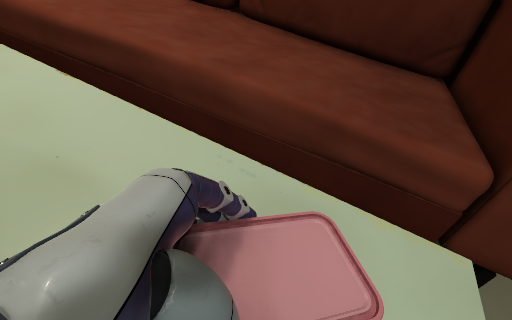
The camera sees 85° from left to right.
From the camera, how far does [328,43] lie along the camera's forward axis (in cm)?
107.3

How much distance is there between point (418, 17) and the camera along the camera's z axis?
0.922 meters

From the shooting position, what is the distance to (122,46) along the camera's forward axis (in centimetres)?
71.8

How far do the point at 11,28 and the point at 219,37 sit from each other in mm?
612

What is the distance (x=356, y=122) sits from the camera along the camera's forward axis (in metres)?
0.611

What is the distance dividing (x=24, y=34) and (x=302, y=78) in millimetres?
822

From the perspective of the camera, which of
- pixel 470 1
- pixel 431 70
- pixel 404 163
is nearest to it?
pixel 404 163

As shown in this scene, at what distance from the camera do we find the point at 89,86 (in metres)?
0.536

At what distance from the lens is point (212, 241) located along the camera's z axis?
184 mm

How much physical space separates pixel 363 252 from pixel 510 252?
50.2 centimetres

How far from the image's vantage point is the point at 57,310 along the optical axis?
6.1 cm

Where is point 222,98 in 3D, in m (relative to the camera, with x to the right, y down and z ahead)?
(-0.082, -0.151, 0.684)

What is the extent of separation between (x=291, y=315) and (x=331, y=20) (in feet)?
3.504

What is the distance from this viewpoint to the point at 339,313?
16.3 cm

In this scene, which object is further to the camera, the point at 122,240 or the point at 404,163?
the point at 404,163

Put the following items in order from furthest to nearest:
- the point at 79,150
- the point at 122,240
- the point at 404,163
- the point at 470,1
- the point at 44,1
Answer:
the point at 470,1 > the point at 44,1 > the point at 404,163 > the point at 79,150 > the point at 122,240

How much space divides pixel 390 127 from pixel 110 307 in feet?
2.143

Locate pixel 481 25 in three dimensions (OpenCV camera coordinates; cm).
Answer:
(78.3, -46.7, 96.9)

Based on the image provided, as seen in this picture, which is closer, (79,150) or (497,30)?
(79,150)

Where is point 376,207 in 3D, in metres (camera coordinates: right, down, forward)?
(0.299, 0.118, 0.692)

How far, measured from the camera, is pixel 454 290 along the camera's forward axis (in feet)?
1.136

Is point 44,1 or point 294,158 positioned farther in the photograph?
point 44,1

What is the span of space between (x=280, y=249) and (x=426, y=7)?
1054 millimetres
